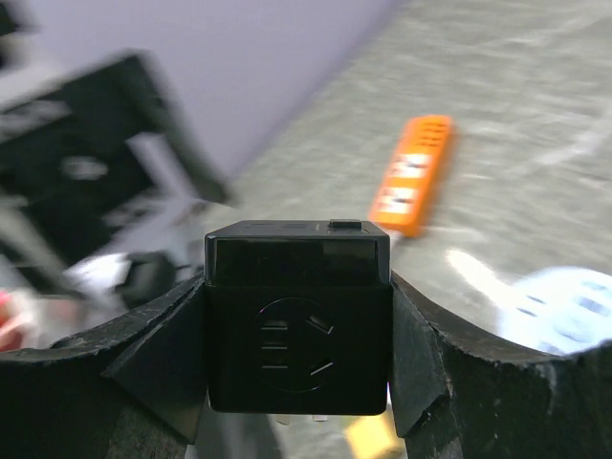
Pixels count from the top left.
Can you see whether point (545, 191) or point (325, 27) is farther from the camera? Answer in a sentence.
Looking at point (545, 191) and point (325, 27), the one further back is point (325, 27).
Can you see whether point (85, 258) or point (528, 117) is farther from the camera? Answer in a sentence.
Looking at point (85, 258) and point (528, 117), the one further back is point (528, 117).
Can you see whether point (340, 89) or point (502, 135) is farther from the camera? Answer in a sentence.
Looking at point (340, 89) and point (502, 135), the one further back is point (340, 89).
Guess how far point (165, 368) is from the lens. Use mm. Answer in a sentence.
The estimated depth of point (165, 368) from the camera is 94 millimeters.
